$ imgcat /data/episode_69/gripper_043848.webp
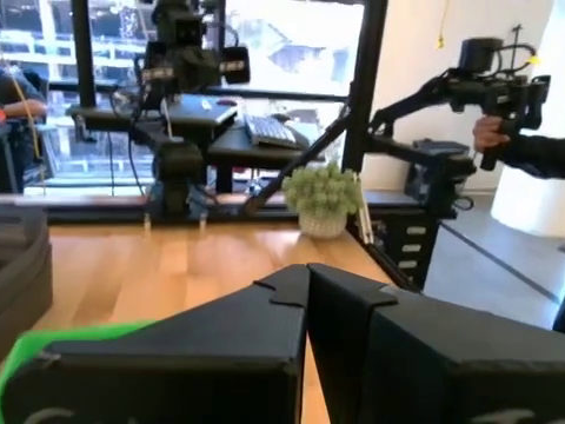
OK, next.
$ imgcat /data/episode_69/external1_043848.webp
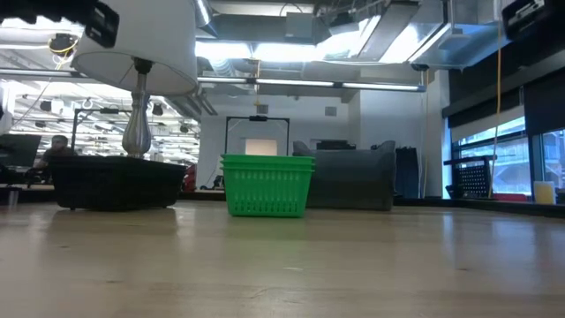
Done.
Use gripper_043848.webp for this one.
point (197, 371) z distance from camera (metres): 0.04
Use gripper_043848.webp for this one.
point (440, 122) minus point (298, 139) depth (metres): 1.86
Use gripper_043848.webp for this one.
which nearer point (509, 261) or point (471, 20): point (509, 261)
